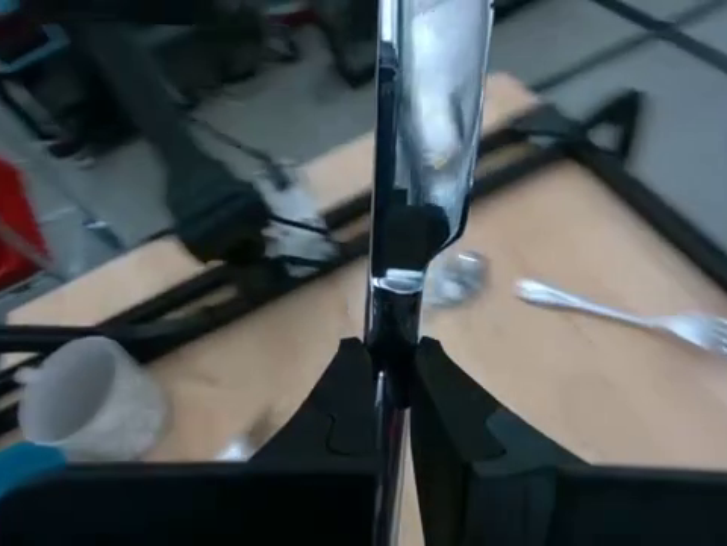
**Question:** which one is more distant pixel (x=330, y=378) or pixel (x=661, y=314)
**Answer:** Pixel (x=661, y=314)

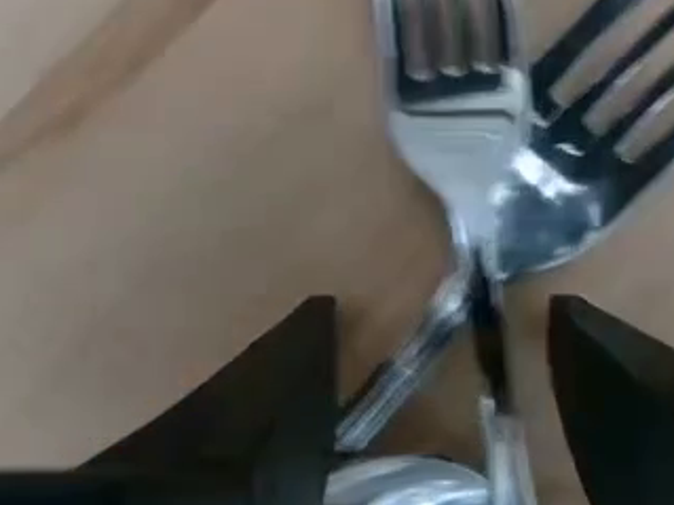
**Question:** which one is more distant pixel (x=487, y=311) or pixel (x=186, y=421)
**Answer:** Pixel (x=487, y=311)

